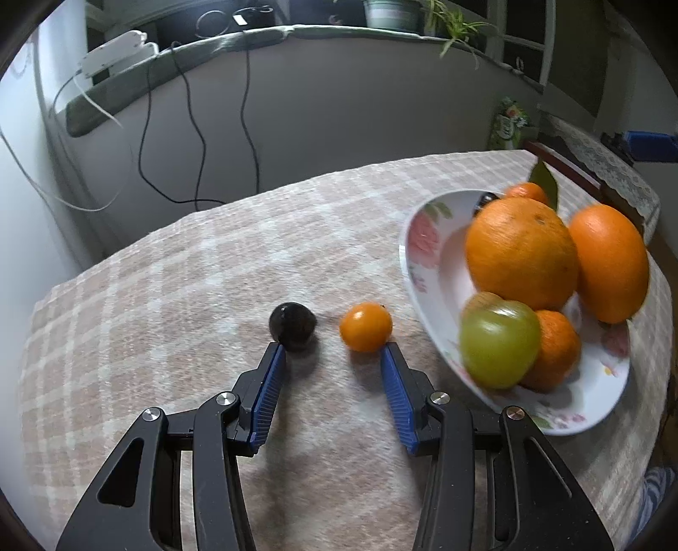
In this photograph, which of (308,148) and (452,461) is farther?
(308,148)

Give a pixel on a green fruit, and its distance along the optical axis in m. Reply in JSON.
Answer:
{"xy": [499, 343], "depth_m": 0.073}

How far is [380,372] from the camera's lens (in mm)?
121

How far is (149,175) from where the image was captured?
34.5 cm

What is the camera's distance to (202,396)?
4.39 inches

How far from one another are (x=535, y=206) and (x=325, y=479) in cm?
16.9

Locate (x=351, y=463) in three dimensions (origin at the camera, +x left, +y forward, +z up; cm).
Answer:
(-0.7, 9.3, -7.9)

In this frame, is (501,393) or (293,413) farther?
(293,413)

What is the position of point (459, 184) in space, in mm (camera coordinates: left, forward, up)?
(-133, 240, 103)

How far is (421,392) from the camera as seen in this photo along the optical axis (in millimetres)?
81

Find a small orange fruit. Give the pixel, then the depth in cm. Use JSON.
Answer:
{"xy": [365, 326], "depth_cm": 10.9}

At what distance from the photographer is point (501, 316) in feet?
0.257

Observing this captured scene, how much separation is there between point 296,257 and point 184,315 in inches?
3.27

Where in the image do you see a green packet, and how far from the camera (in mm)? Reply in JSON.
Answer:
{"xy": [511, 123], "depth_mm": 593}

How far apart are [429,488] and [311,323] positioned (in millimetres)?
92

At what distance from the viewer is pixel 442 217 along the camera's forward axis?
158mm

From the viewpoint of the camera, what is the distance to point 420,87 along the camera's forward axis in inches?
18.57

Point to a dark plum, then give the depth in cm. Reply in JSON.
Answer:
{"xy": [293, 325], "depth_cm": 11.8}

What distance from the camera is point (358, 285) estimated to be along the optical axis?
15.6cm

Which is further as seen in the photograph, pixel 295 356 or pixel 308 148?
pixel 308 148

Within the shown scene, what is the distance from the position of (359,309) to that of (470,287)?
0.079 meters

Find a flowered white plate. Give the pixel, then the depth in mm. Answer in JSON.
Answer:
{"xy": [428, 271], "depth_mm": 129}

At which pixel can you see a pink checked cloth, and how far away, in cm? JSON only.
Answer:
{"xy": [203, 271], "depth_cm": 16.6}
